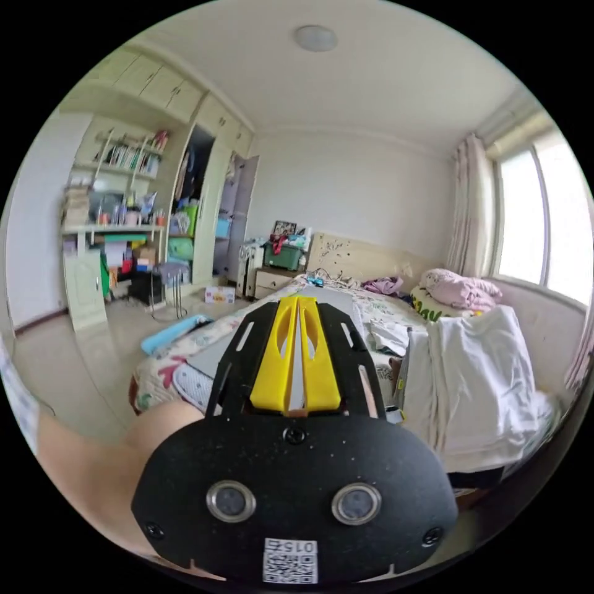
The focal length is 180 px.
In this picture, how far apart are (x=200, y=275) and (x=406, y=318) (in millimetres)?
2593

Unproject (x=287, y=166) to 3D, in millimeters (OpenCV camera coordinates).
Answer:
(-180, -2155, 2311)

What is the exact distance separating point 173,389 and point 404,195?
305.1 centimetres

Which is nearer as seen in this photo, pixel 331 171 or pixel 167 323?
pixel 167 323

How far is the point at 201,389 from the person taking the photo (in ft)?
1.12

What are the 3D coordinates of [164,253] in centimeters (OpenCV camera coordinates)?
(-157.6, -56.9, 165.6)

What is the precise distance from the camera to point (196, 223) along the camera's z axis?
198.7cm

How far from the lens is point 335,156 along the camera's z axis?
2114 mm

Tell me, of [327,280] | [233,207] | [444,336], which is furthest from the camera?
[233,207]

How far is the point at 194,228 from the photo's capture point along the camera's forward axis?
2.00 metres

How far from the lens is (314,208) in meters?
2.39

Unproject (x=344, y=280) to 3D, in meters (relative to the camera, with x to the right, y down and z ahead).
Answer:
(0.577, -0.267, 2.127)

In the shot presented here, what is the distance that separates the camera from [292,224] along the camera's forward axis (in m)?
2.52

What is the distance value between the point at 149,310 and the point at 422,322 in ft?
8.78

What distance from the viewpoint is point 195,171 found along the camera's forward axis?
1753 mm

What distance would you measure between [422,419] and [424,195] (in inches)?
116.01

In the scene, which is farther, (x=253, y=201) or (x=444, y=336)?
(x=253, y=201)

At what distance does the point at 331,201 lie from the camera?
2.31 meters

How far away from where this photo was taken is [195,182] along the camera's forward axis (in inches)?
72.39

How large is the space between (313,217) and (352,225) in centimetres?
58.7

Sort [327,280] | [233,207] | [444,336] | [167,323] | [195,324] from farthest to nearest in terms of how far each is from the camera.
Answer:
[233,207]
[327,280]
[167,323]
[195,324]
[444,336]

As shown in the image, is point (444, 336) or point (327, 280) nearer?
point (444, 336)

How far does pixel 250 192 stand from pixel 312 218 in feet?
3.68
